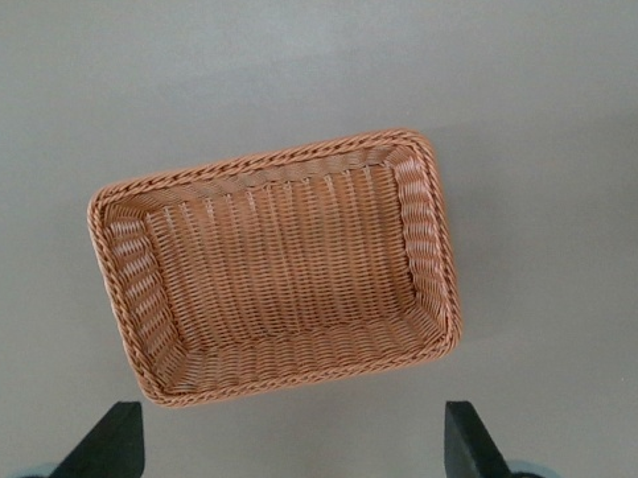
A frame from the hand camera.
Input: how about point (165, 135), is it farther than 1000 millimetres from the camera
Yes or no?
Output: No
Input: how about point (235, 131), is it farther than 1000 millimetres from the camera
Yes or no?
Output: No
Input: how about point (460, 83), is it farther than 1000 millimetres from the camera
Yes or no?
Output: No
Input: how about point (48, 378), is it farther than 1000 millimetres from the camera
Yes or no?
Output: No
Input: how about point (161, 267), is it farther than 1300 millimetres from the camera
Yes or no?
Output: No
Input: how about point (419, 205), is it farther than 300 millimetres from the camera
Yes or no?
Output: Yes
